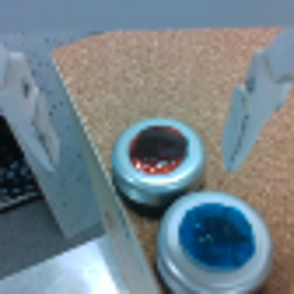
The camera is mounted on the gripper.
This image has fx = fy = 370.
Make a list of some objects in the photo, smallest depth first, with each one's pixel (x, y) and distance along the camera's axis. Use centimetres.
1. silver jar with blue top: [208, 243]; 20.7 cm
2. silver jar with red top: [155, 162]; 25.3 cm

